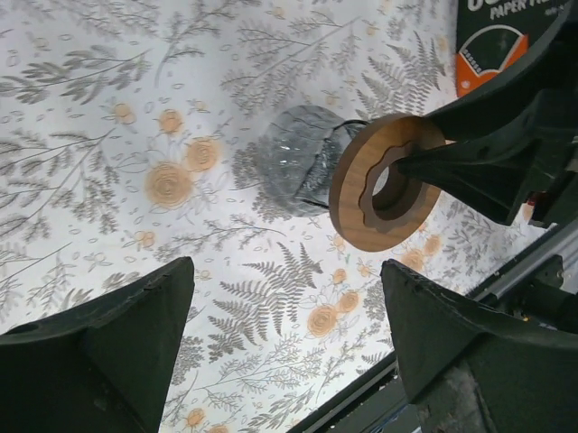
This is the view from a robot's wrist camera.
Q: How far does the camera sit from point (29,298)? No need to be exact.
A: Point (29,298) appears at a camera distance of 0.28 m.
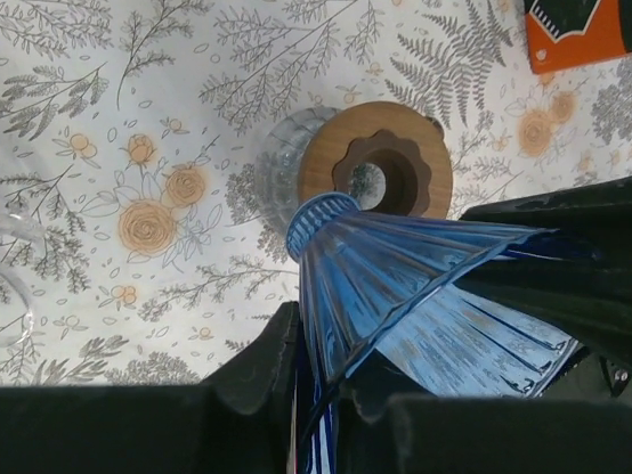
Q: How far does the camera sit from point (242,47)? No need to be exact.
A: Point (242,47) appears at a camera distance of 0.33 m.
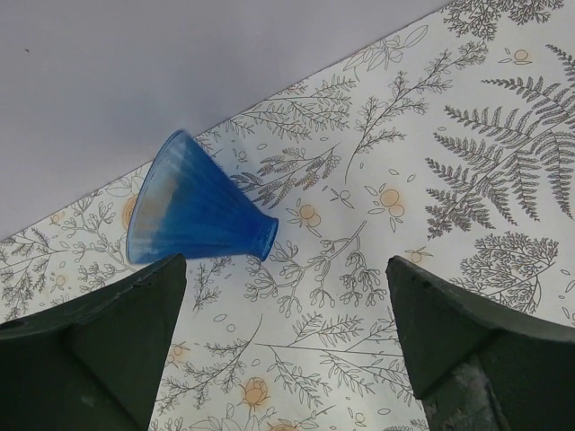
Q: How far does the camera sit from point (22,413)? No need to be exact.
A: Point (22,413) appears at a camera distance of 0.06 m.
